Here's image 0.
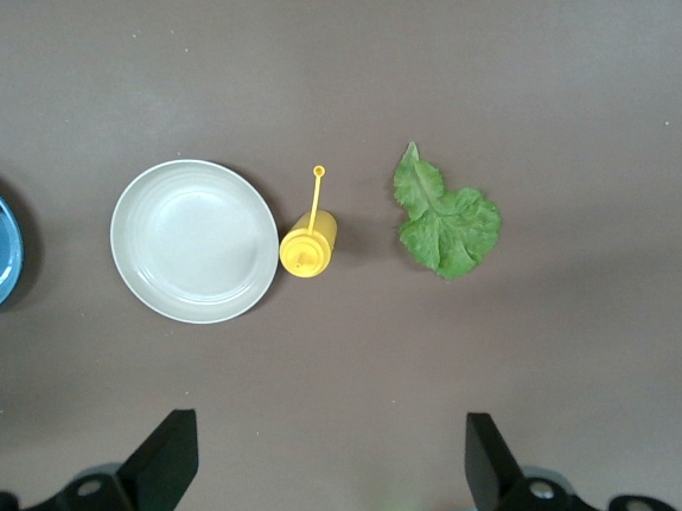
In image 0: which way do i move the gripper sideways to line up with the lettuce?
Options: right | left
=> right
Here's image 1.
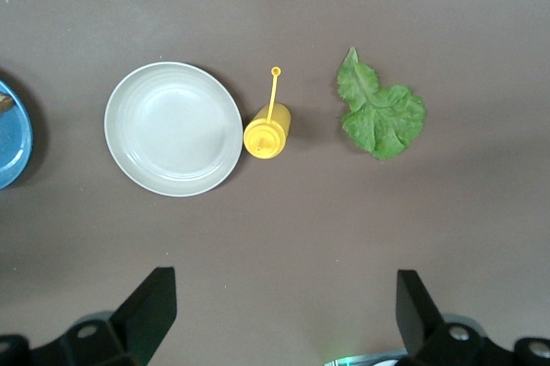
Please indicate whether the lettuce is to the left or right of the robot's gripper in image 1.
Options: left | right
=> right
